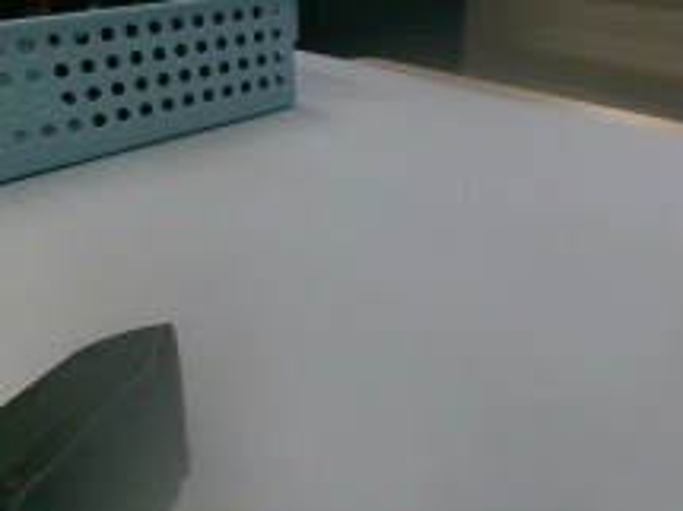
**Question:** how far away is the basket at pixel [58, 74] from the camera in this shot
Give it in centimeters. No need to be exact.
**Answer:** Estimated at 42 centimeters.

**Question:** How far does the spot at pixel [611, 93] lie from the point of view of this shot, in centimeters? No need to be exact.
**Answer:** It's about 156 centimeters away.

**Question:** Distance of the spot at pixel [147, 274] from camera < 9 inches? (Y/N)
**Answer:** N

